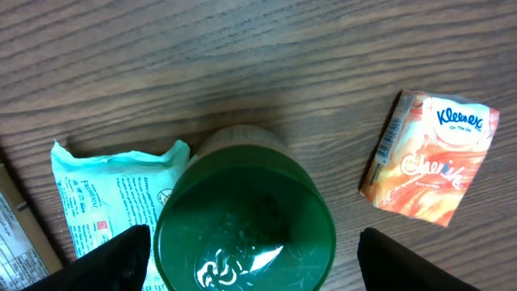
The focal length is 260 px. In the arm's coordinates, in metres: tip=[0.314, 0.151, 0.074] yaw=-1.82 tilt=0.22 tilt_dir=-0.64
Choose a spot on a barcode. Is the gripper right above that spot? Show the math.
Barcode: at (390, 136)
Spot straight below the gripper: (255, 240)
Offset right in the picture ≈ 0.089 m
Offset up in the picture ≈ 0.025 m
Picture right, in the arm's axes = (cos(yaw), sin(yaw)) = (cos(-1.82), sin(-1.82)) = (-0.247, -0.969)
Picture up, in the arm's axes = (-sin(yaw), cos(yaw)) = (0.969, -0.247)
Move = offset right * picture right + offset up * picture up = 0.089 * (-0.247, -0.969) + 0.025 * (0.969, -0.247) = (0.002, -0.092) m
Target = tip + move = (0.314, 0.151) + (0.002, -0.092) = (0.316, 0.059) m
Distance to move = sqrt(0.002^2 + (-0.092)^2) = 0.092 m
Lined up (within 0.02 m)? 0.092 >= 0.02, so no
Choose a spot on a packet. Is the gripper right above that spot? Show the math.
Packet: at (440, 129)
Spot straight below the gripper: (255, 240)
Offset right in the picture ≈ 0.108 m
Offset up in the picture ≈ 0.031 m
Picture right, in the arm's axes = (cos(yaw), sin(yaw)) = (cos(-1.82), sin(-1.82)) = (-0.247, -0.969)
Picture up, in the arm's axes = (-sin(yaw), cos(yaw)) = (0.969, -0.247)
Move = offset right * picture right + offset up * picture up = 0.108 * (-0.247, -0.969) + 0.031 * (0.969, -0.247) = (0.003, -0.112) m
Target = tip + move = (0.314, 0.151) + (0.003, -0.112) = (0.317, 0.039) m
Distance to move = sqrt(0.003^2 + (-0.112)^2) = 0.112 m
Lined up (within 0.02 m)? 0.112 >= 0.02, so no
